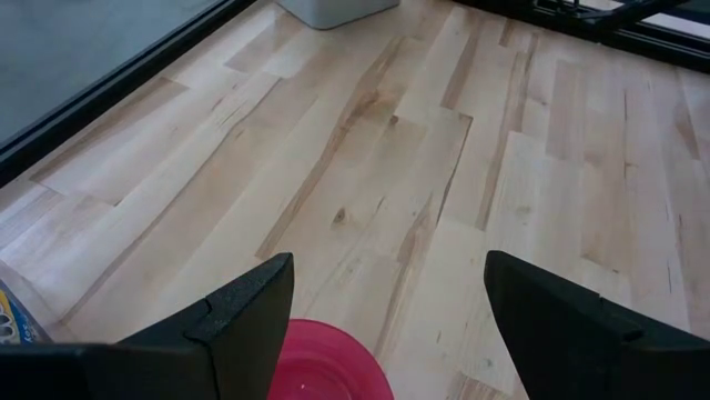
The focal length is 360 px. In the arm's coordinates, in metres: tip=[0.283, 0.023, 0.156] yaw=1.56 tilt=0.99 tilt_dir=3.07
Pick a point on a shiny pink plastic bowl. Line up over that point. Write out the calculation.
Shiny pink plastic bowl: at (328, 368)
Spot straight below the gripper: (353, 369)
Gap right in the picture ~ -0.015 m
Gap up in the picture ~ 0.004 m
Picture right, in the arm's axes = (cos(yaw), sin(yaw)) = (cos(1.56), sin(1.56)) = (0.011, 1.000)
Picture up, in the arm's axes = (-sin(yaw), cos(yaw)) = (-1.000, 0.011)
Move = gap right * picture right + gap up * picture up = -0.015 * (0.011, 1.000) + 0.004 * (-1.000, 0.011) = (-0.004, -0.015) m
New position = tip + move = (0.283, 0.023) + (-0.004, -0.015) = (0.279, 0.008) m
Distance to move = sqrt((-0.004)**2 + (-0.015)**2) = 0.016 m
Lined up before the move (within 0.02 m)? 0.016 < 0.02, so yes
